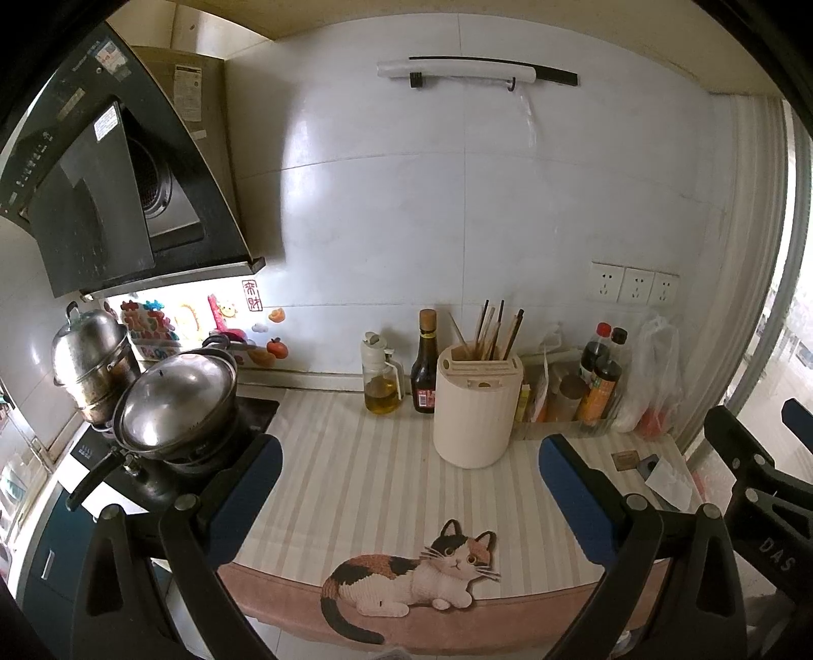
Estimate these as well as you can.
<question>Which direction, right or left as seen by the camera, moves the lidded wok horizontally farther from the dark sauce bottle at x=425, y=363?</question>
<answer>Left.</answer>
<question>If a vertical line is drawn on the image halfway between the lidded wok and the dark sauce bottle at x=425, y=363, is the dark sauce bottle at x=425, y=363 to its right or left?</question>
<answer>Right.</answer>
